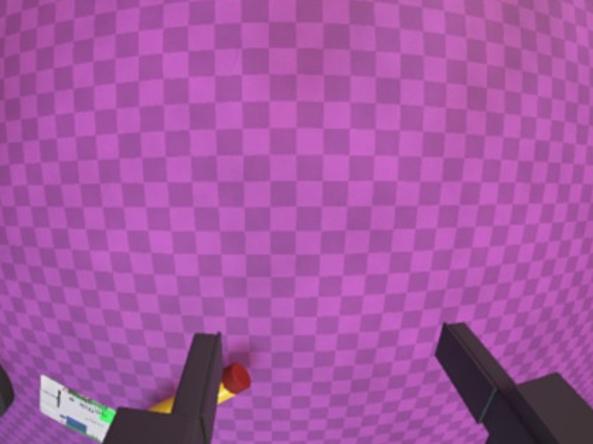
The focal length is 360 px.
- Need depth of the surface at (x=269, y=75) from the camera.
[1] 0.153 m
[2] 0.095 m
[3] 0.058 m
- 1
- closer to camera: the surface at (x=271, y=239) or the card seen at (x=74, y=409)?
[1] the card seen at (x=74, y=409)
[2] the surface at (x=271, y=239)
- 2
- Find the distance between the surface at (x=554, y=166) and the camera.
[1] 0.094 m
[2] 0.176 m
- 2
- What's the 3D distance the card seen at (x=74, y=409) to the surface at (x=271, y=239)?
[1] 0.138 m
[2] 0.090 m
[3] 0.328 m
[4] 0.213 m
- 4
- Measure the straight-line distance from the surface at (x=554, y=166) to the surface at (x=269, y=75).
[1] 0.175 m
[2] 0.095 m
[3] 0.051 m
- 1
